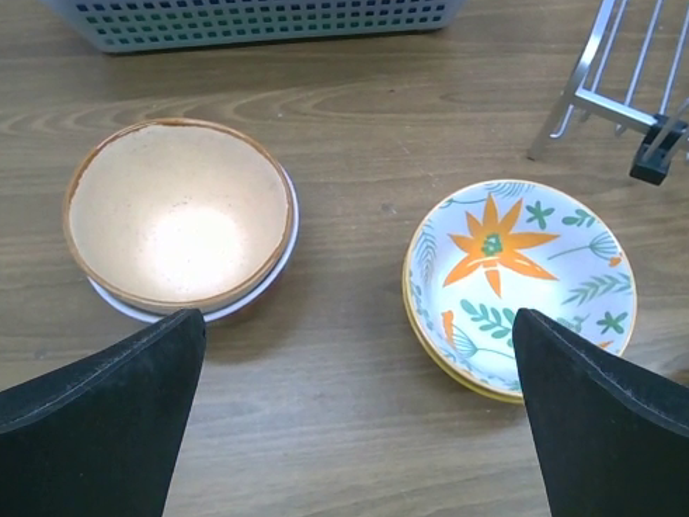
**Find which of the spot at pixel x=6, y=361 and the spot at pixel x=37, y=165 lies farther from the camera.**
spot at pixel x=37, y=165

**Find which of the spot at pixel x=176, y=402 and the spot at pixel x=263, y=218 lies farther from the camera.**
spot at pixel x=263, y=218

**Find which of the spot at pixel x=149, y=249 and the spot at pixel x=27, y=76 lies farther from the camera.**
spot at pixel x=27, y=76

**Camera-to-spot at pixel x=309, y=145 range, in millimetres? Roughly is fine. Leave out the unit.**
391

**how far away is the spot at pixel x=309, y=145 from the spot at pixel x=27, y=76
Answer in millimetres. Roughly is fine. Leave out the unit.**
219

**How distant is the spot at pixel x=263, y=218 from the spot at pixel x=6, y=361, in millimetres? Roughly is fine. Leave out the unit.**
176

